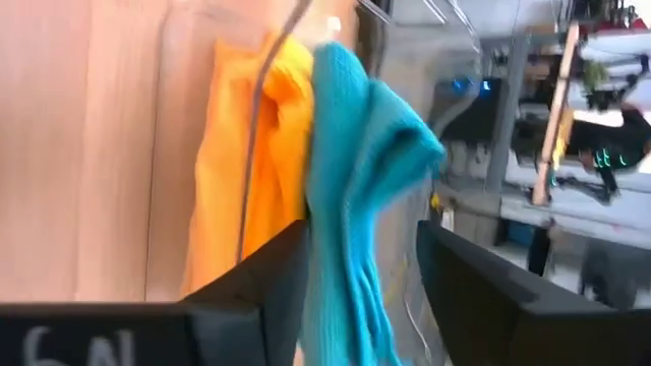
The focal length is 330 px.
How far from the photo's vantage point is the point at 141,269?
173mm

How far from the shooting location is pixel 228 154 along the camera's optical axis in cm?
13.3

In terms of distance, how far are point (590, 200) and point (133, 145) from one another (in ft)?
10.059

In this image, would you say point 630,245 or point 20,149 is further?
point 630,245

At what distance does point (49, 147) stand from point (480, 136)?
7.976 ft

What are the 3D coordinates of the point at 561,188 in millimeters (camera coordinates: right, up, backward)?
(1747, -33, -2416)

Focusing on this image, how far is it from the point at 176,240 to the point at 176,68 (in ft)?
0.302

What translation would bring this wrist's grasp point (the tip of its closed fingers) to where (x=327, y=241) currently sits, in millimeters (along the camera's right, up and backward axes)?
(-10, -3, -17)

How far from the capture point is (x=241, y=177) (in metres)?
0.134

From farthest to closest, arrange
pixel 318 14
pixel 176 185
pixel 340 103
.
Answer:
pixel 318 14 > pixel 176 185 > pixel 340 103

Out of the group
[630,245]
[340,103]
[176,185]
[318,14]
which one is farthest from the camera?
[630,245]

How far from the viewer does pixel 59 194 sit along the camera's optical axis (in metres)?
0.138

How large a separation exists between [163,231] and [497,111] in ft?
7.428

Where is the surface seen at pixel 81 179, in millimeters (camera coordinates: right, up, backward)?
(-106, 2, -144)

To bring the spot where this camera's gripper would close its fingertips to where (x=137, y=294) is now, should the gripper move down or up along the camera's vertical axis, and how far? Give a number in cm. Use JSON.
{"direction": "down", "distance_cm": 4.0}

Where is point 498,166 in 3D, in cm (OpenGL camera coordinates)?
(120.3, 12.4, -227.9)

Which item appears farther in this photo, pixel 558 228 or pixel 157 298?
pixel 558 228

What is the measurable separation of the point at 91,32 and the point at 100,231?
0.287 feet

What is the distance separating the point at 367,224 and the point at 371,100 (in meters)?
0.049

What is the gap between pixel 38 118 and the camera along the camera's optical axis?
5.05 inches

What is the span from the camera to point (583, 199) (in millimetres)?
2455

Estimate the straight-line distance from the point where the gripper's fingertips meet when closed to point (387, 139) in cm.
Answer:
3.9

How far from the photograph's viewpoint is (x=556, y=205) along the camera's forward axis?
2561mm

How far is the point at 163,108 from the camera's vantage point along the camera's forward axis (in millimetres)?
166

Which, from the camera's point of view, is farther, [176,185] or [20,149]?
[176,185]

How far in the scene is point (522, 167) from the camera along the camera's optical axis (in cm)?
233.3

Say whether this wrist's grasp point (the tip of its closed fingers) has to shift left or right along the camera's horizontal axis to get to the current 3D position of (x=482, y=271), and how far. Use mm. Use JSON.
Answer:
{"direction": "right", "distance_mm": 24}
